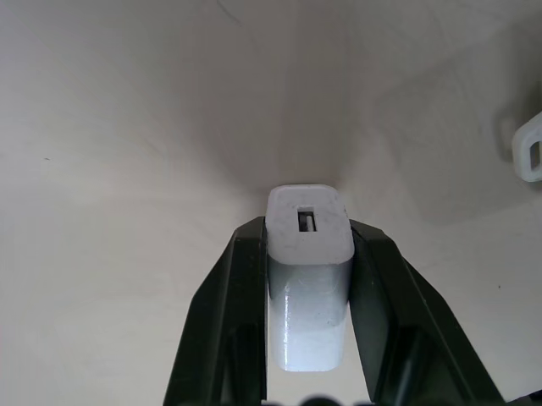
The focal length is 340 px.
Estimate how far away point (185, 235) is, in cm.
11.5
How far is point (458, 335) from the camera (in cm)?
6.3
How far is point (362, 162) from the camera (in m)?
0.104
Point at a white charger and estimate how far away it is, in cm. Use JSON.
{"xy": [308, 288], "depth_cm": 8.2}
